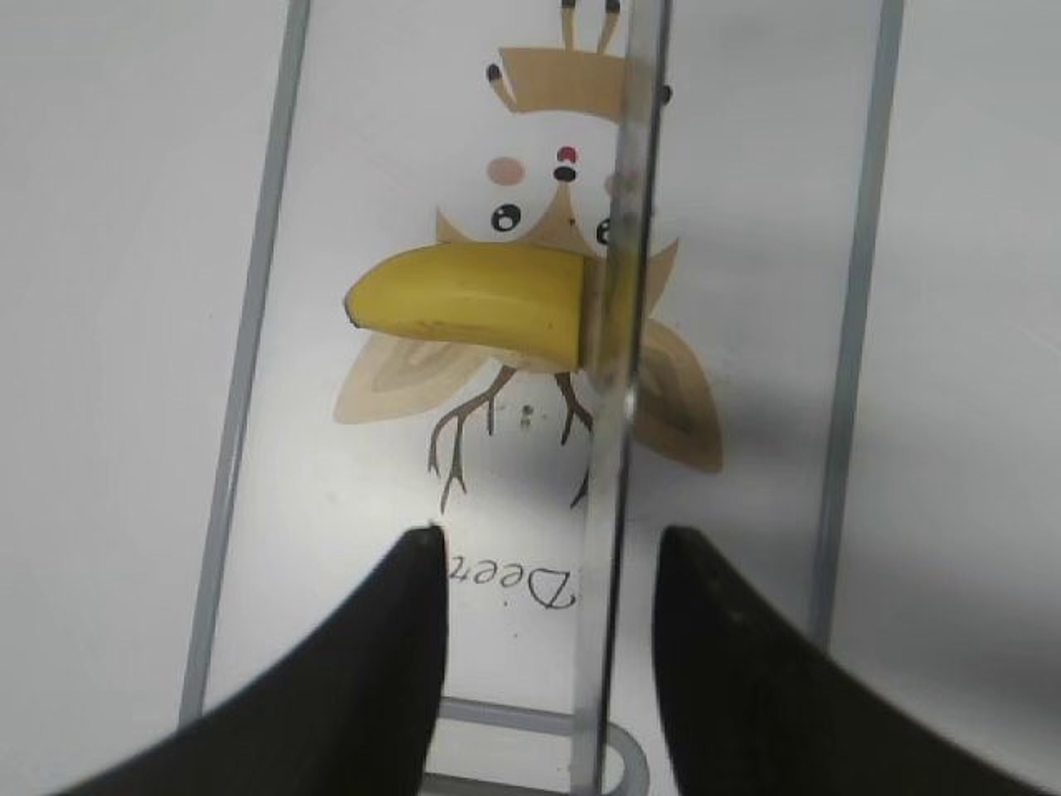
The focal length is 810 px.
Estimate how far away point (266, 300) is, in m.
0.293
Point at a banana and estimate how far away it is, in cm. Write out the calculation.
Location: (509, 297)
Opposite edges: (370, 272), (580, 313)
Span in pixels = sqrt((580 - 370)^2 + (313 - 272)^2) = 214 px
Real span: about 7.1 cm
Depth = focal length * real span / span in pixels = 810 * 7.1 / 214 = 26.9 cm
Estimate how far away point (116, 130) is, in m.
0.300
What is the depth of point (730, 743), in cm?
8.0
